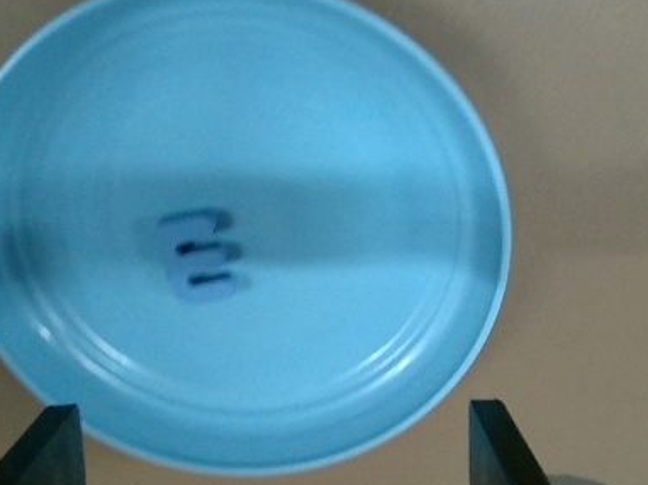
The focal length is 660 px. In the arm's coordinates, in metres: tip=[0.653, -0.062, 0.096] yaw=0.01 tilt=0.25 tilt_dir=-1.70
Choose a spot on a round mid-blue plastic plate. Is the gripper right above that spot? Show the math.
Round mid-blue plastic plate: pixel (255, 97)
Going straight down, the gripper lands at: (298, 242)
Gap right in the image ~ -0.013 m
Gap up in the image ~ 0.056 m
Image right, in the arm's axes = (cos(yaw), sin(yaw)) = (cos(0.01), sin(0.01)) = (1.000, 0.010)
Image up, in the arm's axes = (-sin(yaw), cos(yaw)) = (-0.010, 1.000)
Move = gap right * image right + gap up * image up = -0.013 * (1.000, 0.010) + 0.056 * (-0.010, 1.000) = (-0.014, 0.056) m
Goal = tip + move = (0.653, -0.062) + (-0.014, 0.056) = (0.639, -0.006) m
Length of the move = sqrt((-0.014)**2 + 0.056**2) = 0.058 m
Lined up (within 0.02 m)? 0.058 >= 0.02, so no
